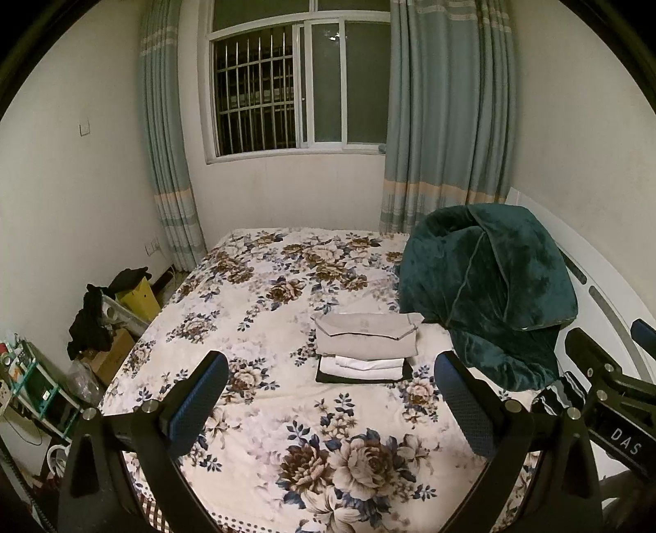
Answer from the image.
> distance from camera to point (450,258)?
889 millimeters
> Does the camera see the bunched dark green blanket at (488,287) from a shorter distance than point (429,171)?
Yes
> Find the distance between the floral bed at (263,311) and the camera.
961 millimeters
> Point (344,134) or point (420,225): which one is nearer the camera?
Point (420,225)
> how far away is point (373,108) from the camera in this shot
1275 millimeters
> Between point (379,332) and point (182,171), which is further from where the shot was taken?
Point (182,171)
